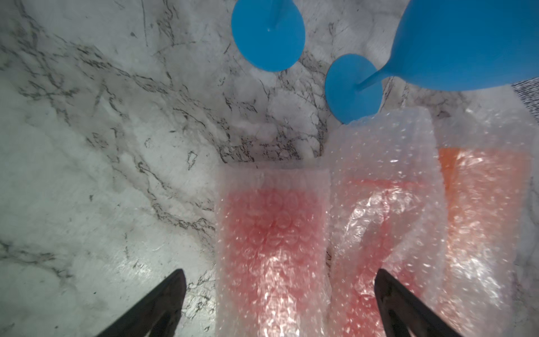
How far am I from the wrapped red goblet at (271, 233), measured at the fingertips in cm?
2.3 centimeters.

